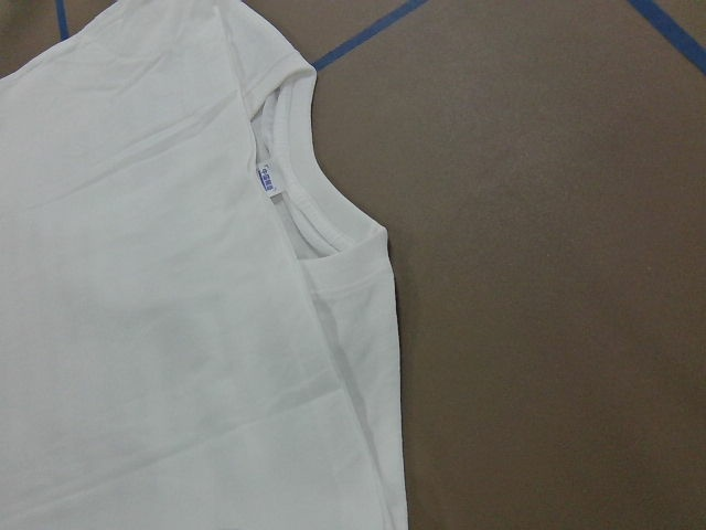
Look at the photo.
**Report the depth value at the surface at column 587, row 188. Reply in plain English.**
The surface at column 587, row 188 is at a depth of 270 mm.

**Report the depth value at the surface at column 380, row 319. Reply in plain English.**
The surface at column 380, row 319 is at a depth of 282 mm.

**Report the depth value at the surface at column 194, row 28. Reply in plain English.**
The surface at column 194, row 28 is at a depth of 440 mm.

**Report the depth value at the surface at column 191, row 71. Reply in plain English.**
The surface at column 191, row 71 is at a depth of 420 mm.

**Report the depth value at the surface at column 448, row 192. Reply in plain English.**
The surface at column 448, row 192 is at a depth of 297 mm.

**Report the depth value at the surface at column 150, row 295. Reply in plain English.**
The surface at column 150, row 295 is at a depth of 344 mm.

